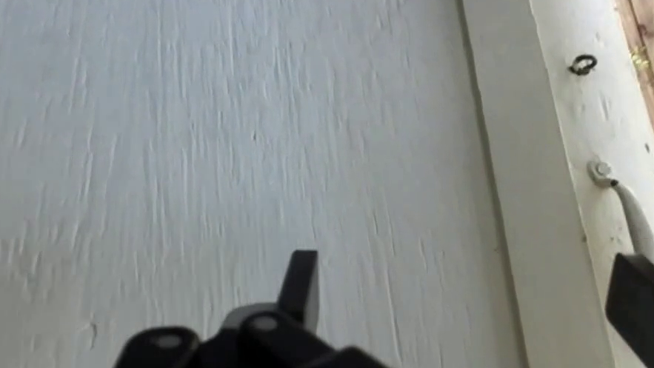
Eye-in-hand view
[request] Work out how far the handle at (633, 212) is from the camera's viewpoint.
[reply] 30.9 cm.
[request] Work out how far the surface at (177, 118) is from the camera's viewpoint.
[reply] 32.7 cm.
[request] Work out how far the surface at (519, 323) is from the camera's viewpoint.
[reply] 29.6 cm.
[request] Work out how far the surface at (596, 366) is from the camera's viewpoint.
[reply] 28.3 cm.
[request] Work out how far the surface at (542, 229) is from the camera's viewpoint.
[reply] 31.4 cm.
